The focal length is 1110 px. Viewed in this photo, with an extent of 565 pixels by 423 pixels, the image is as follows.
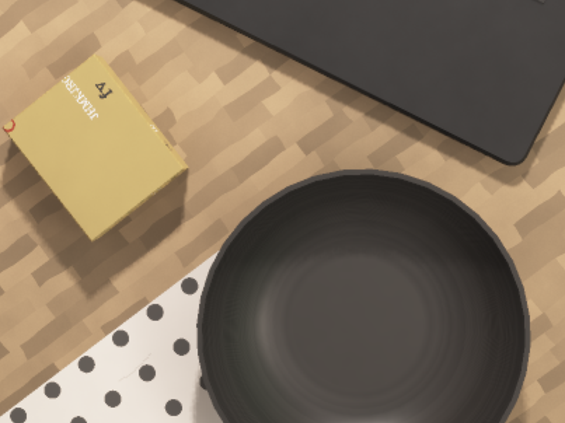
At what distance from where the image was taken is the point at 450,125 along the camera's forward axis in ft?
2.08

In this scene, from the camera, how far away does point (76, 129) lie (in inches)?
24.33

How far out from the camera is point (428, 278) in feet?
2.12

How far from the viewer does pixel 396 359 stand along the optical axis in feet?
2.14

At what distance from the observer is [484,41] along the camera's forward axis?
0.63 metres

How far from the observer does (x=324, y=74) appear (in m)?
0.64

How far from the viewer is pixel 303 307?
0.65m
